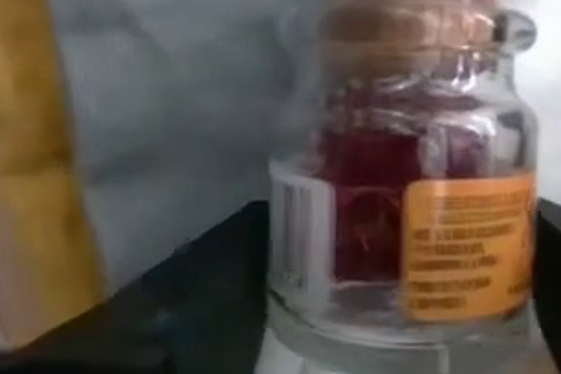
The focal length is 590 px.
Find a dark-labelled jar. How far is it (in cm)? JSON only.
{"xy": [402, 160], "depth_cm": 7.7}
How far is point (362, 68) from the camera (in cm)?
8.2
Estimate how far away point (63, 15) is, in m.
0.092
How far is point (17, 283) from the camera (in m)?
0.107
